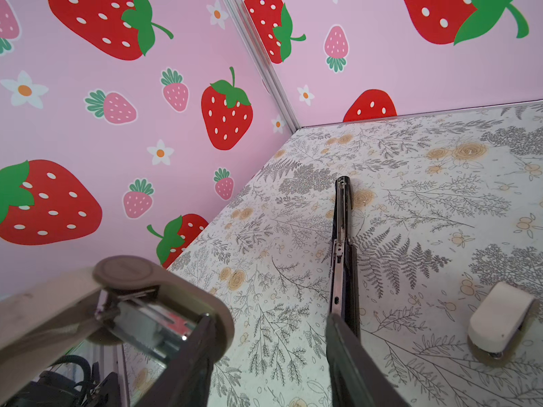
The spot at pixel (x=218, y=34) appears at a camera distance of 25.0 in.
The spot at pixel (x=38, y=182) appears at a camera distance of 18.5 in.
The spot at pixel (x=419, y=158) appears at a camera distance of 15.7 in.
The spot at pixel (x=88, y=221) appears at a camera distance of 20.9 in.
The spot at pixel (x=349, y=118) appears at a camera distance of 25.9 in.
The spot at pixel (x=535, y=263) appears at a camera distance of 8.9 in.
